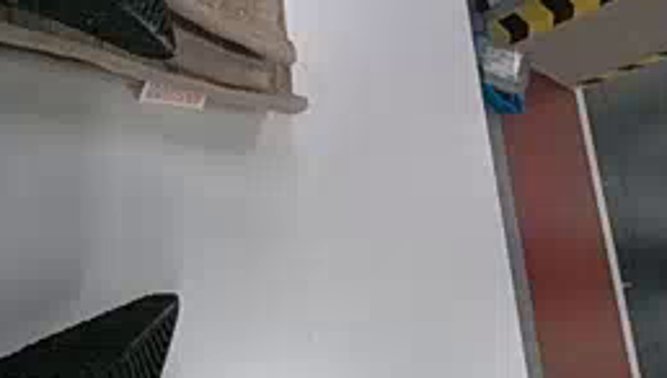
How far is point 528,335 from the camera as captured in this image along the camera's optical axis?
1.984 metres

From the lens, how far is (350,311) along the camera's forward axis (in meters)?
0.284

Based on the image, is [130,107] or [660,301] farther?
[660,301]

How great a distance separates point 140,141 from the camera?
23.2 cm

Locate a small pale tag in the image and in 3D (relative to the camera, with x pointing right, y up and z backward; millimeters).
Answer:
(174,97), at (-66, 39, -243)

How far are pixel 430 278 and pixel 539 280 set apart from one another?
6.466 ft

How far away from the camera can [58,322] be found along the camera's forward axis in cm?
20.0

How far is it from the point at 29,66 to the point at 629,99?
401.0 cm

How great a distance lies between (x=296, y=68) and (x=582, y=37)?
226.1 centimetres

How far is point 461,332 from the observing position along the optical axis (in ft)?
1.110

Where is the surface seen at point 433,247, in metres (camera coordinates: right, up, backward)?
(0.061, -0.035, -0.340)

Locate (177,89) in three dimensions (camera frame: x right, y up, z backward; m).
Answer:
(-0.065, 0.042, -0.240)

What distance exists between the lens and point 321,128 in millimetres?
301

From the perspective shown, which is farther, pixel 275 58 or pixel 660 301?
pixel 660 301

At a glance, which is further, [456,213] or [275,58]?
[456,213]

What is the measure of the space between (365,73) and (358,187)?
74 mm

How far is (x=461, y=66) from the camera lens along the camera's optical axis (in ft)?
1.349

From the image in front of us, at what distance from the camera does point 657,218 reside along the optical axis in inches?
133.54
